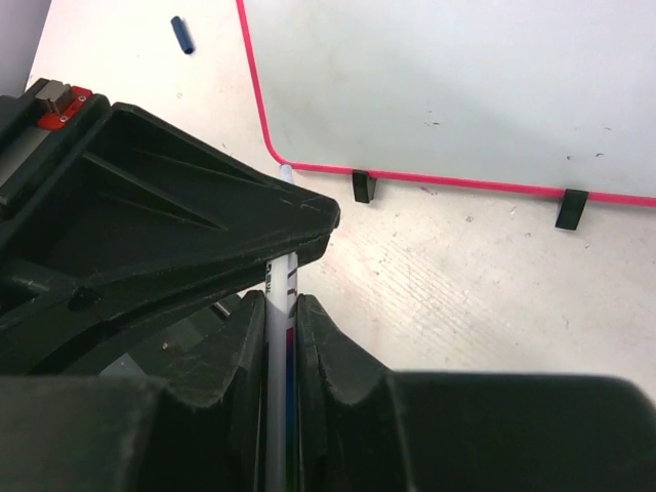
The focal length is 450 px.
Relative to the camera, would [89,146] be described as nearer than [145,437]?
No

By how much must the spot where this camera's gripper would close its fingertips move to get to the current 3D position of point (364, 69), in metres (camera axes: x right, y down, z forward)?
(0.042, -0.145, 0.173)

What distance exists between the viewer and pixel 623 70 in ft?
0.848

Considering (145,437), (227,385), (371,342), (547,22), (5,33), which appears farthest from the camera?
(5,33)

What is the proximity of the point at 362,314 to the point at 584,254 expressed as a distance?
0.179 metres

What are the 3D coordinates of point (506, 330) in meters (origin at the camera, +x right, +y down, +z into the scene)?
(0.138, 0.066, 0.358)

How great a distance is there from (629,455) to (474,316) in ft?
1.156

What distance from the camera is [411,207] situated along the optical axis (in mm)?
384

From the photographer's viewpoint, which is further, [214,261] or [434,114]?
[434,114]

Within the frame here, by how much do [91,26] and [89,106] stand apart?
534 millimetres

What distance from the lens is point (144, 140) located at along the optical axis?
14.4 centimetres

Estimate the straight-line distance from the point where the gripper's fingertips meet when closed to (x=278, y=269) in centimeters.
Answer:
1.5

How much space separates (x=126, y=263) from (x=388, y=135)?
260 millimetres

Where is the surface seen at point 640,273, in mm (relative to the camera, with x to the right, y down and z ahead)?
(212, 18, 319)

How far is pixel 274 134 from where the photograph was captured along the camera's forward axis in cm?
39.4

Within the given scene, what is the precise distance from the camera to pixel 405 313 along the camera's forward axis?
392mm

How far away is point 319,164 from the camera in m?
0.390

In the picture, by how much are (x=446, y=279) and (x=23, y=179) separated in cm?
32.2

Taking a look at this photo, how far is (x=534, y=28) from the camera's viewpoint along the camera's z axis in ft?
0.868

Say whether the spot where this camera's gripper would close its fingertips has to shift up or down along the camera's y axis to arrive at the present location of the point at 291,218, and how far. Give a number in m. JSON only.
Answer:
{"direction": "up", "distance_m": 0.027}

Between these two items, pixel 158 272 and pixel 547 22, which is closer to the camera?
pixel 158 272

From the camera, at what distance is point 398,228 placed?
39.0 centimetres

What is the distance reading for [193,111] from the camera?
18.90 inches

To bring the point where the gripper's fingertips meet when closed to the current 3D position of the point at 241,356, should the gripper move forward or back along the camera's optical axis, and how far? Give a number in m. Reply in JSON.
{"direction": "back", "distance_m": 0.062}

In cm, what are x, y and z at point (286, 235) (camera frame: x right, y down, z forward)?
(-1.3, -0.3, 13.8)

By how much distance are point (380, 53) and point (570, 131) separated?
5.18 inches

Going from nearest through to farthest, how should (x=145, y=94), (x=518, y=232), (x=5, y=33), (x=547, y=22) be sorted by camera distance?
(x=547, y=22)
(x=518, y=232)
(x=145, y=94)
(x=5, y=33)
